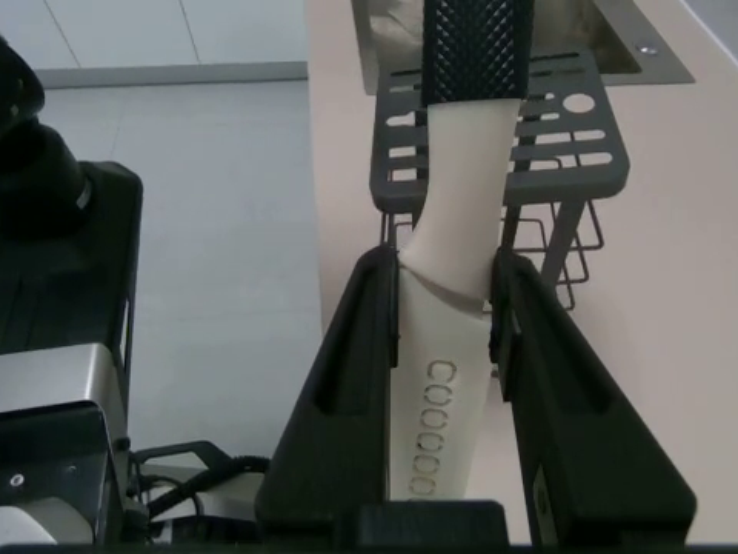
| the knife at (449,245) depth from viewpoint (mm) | 116 |
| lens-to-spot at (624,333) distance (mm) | 365 |
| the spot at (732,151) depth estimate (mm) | 451 |
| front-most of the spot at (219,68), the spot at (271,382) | spot at (271,382) |
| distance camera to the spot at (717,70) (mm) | 518 |
